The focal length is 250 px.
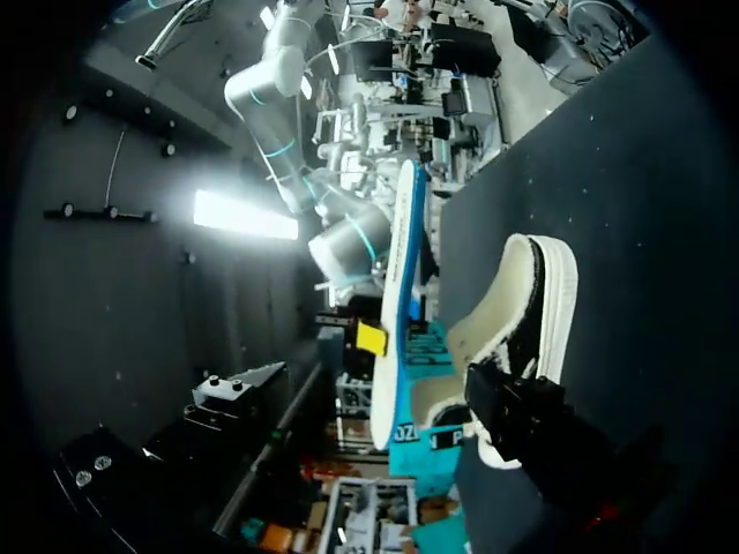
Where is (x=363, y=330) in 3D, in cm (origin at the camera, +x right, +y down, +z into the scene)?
(-1.2, 4.4, 22.6)

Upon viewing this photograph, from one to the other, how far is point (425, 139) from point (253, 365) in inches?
177.34

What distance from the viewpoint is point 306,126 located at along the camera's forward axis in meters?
4.260

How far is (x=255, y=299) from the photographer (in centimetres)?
355.1

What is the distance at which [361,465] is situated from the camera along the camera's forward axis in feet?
7.341

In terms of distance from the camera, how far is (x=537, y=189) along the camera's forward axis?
21.9 centimetres

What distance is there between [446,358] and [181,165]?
300.8 centimetres

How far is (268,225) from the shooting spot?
2741 mm

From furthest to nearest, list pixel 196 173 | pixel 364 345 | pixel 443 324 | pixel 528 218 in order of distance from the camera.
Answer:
pixel 196 173, pixel 443 324, pixel 528 218, pixel 364 345

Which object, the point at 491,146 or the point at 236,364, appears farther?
the point at 236,364

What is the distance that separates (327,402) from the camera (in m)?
4.681

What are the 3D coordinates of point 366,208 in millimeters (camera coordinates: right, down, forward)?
(-18, -151, 472)

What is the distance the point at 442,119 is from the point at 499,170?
88.12 inches

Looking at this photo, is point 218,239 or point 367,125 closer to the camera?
point 367,125

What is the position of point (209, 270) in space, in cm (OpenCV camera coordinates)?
(-206.0, -16.6, 251.9)

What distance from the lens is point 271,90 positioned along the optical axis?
14.97 inches

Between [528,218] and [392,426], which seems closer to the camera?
[392,426]

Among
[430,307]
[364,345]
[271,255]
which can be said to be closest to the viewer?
[364,345]

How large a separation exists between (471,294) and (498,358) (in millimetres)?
325

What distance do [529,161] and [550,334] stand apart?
20.3cm

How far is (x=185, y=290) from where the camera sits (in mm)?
2131

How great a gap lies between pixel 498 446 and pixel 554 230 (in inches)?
8.72

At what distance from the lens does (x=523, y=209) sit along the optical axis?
0.258m
